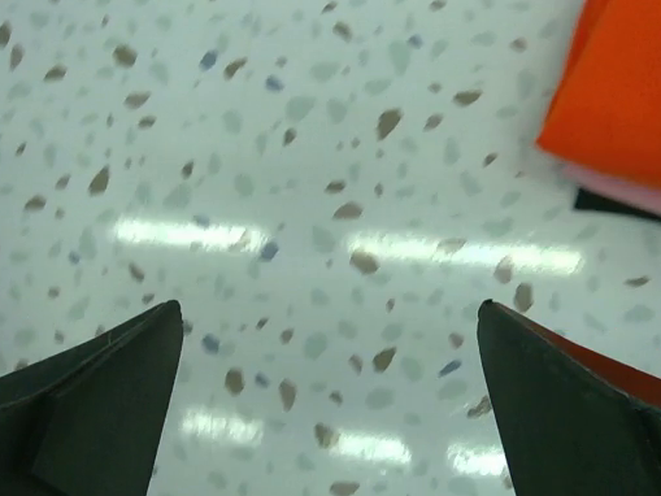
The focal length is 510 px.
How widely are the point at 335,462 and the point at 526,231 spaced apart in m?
0.211

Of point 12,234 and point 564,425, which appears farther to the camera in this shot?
point 12,234

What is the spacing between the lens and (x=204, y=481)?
0.373 metres

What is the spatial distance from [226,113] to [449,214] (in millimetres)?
184

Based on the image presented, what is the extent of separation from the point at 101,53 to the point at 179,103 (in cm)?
8.1

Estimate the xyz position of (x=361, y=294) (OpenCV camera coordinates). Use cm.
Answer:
(2.2, 3.3, 36.7)

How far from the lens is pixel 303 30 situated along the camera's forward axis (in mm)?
388

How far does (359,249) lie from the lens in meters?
0.369

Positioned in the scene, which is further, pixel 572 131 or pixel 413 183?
pixel 413 183

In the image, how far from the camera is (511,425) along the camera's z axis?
0.401 ft

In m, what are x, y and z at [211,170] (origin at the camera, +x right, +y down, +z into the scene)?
(-0.091, -0.059, 0.390)

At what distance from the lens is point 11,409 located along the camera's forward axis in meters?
0.072

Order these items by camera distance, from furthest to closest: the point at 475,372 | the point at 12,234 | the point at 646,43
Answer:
the point at 12,234, the point at 475,372, the point at 646,43

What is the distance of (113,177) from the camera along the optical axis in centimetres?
40.1

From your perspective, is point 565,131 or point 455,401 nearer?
point 565,131

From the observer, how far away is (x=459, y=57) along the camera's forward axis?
369 millimetres

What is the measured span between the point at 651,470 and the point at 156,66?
0.418 meters

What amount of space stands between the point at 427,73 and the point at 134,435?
1.080ft

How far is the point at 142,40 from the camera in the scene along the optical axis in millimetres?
407

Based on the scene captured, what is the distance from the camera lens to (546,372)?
102 mm

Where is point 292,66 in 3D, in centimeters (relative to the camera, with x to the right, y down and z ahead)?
(-2.8, -13.7, 38.7)

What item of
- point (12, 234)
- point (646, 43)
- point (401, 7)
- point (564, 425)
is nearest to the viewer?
point (564, 425)

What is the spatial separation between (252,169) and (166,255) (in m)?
0.093
